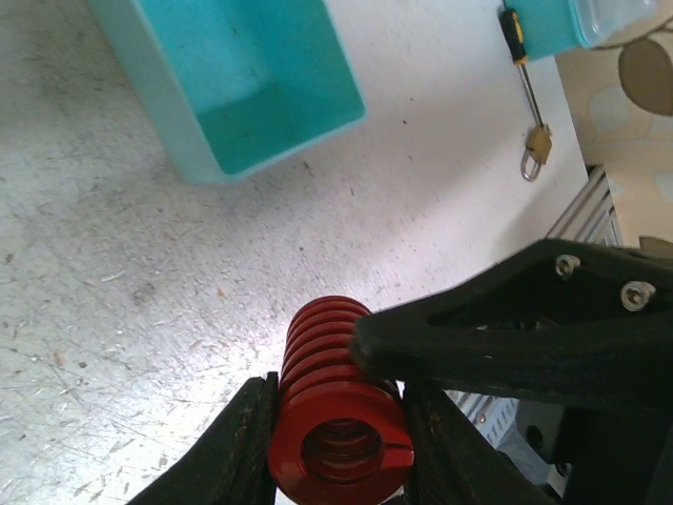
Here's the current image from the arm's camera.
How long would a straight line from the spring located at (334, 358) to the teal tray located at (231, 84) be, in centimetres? Just about 23.7 centimetres.
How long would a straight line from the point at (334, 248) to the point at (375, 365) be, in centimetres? Just about 23.8 centimetres.
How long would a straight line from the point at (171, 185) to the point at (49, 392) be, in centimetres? Just about 13.1 centimetres.
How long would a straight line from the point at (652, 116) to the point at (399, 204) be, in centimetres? Just about 42.4 centimetres.
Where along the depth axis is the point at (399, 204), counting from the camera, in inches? It's roughly 14.4 inches from the lens.
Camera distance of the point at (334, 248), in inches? The depth is 12.8 inches.
